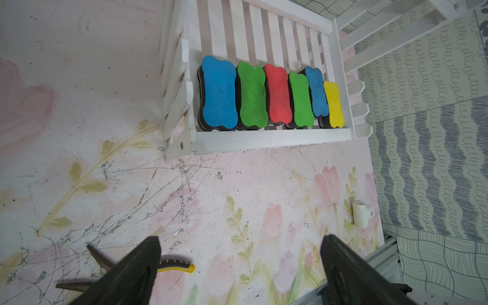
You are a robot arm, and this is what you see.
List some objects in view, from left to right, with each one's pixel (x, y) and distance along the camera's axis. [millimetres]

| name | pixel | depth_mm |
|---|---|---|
| blue eraser | [218, 111] | 173 |
| green eraser | [250, 94] | 193 |
| red eraser | [280, 110] | 211 |
| white wooden rack | [288, 35] | 266 |
| blue eraser | [320, 107] | 251 |
| yellow eraser | [336, 119] | 268 |

